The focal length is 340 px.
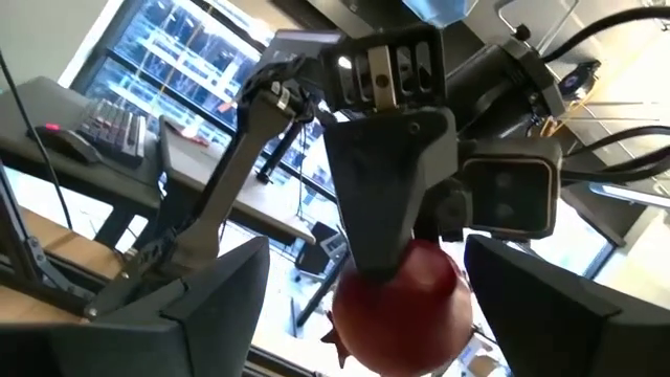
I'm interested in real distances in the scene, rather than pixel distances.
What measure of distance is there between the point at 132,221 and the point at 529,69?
786 millimetres

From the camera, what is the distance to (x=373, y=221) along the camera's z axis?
0.392 feet

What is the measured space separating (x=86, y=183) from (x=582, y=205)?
4.82 m

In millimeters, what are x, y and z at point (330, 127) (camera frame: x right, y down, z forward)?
(-5, -28, 156)

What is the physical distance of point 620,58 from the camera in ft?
9.08

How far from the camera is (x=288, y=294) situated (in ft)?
9.73

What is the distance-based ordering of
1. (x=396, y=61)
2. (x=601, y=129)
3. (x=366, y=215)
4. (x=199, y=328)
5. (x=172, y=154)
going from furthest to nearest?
(x=601, y=129) → (x=172, y=154) → (x=396, y=61) → (x=366, y=215) → (x=199, y=328)

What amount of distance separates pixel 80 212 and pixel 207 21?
2945 millimetres

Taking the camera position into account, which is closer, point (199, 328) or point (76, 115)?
point (199, 328)

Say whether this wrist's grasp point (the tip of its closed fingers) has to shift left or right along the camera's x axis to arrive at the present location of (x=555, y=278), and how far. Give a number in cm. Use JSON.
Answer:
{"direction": "right", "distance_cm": 3.6}

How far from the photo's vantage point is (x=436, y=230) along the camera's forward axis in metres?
0.19

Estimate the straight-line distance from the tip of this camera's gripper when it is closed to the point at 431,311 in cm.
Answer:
2.6

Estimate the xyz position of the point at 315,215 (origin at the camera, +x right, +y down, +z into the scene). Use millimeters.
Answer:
(-284, 299, 3722)

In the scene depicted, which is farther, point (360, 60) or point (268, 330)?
point (268, 330)

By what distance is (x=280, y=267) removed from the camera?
11.054 feet

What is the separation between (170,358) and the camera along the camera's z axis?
54 millimetres

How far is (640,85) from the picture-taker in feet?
9.24

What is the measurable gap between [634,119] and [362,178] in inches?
159.71

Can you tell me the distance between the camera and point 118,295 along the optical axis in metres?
0.48

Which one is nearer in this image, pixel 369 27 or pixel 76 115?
pixel 76 115

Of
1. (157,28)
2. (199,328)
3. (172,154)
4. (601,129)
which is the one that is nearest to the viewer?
(199,328)

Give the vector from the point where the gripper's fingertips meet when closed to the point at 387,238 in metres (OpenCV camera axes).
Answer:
(0.005, -0.002, 0.003)

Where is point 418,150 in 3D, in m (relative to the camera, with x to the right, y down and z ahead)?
(0.032, -0.016, 0.143)

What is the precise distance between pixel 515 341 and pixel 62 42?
11.865 ft

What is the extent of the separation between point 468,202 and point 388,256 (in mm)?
99

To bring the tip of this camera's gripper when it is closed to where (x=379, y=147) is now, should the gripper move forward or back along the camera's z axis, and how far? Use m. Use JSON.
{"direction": "forward", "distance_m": 0.040}

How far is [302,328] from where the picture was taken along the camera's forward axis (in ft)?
8.46
